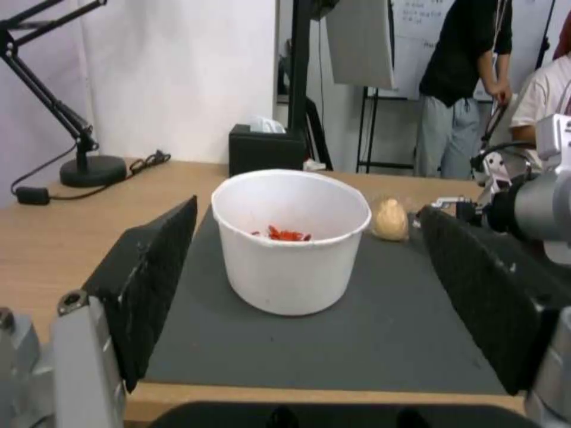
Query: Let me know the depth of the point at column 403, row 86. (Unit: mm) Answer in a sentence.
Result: Along the camera's viewing axis, the point at column 403, row 86 is 2747 mm out.
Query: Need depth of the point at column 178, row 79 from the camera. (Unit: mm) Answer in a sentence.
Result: In this image, the depth of the point at column 178, row 79 is roughly 822 mm.
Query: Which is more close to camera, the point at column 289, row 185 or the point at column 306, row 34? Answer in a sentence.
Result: In this photo, of the point at column 289, row 185 and the point at column 306, row 34, the one closer to the camera is the point at column 289, row 185.
